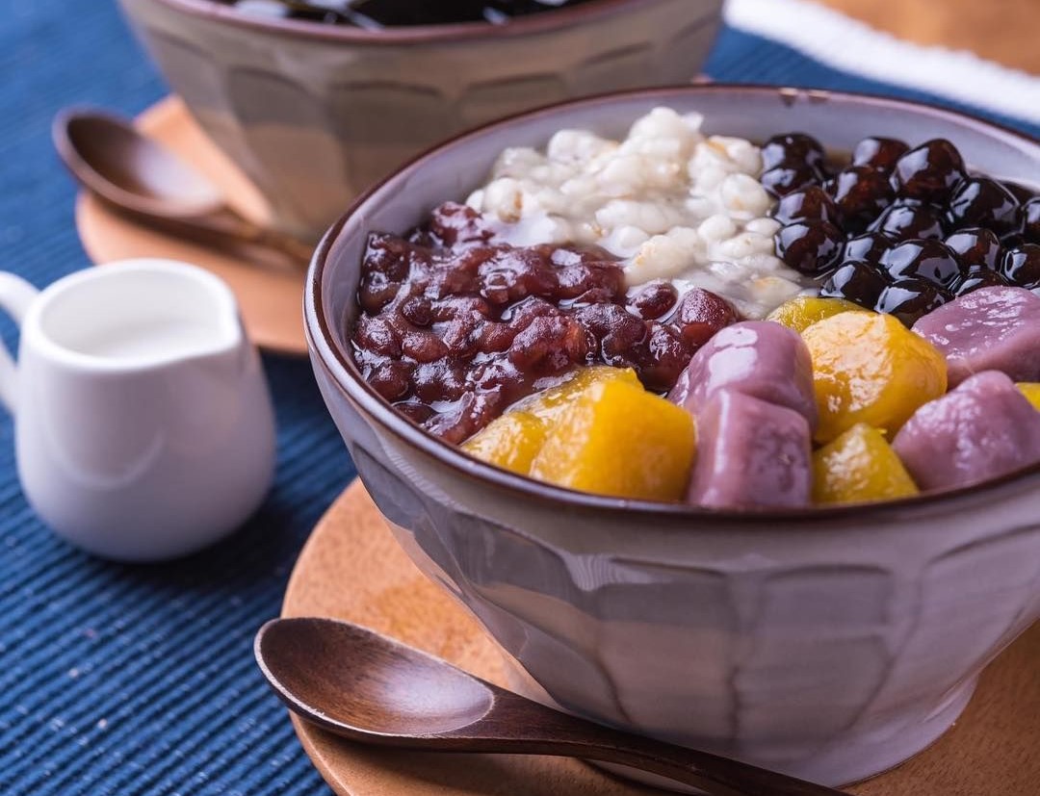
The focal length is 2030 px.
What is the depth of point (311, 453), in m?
0.401
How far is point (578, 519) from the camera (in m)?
0.269
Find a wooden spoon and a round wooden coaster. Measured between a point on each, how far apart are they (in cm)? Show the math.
Wooden spoon: at (164, 190), depth: about 46.2 cm
Round wooden coaster: at (243, 277), depth: about 43.1 cm
Offset across the image: about 3.1 cm
Depth offset = 46.2 - 43.1 = 3.1 cm
Straight-line distance = sqrt(offset across the image^2 + depth offset^2) = sqrt(3.1^2 + 3.1^2) = 4.4 cm
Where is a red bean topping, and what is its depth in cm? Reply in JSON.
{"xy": [507, 321], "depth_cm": 31.9}
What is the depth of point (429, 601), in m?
0.342
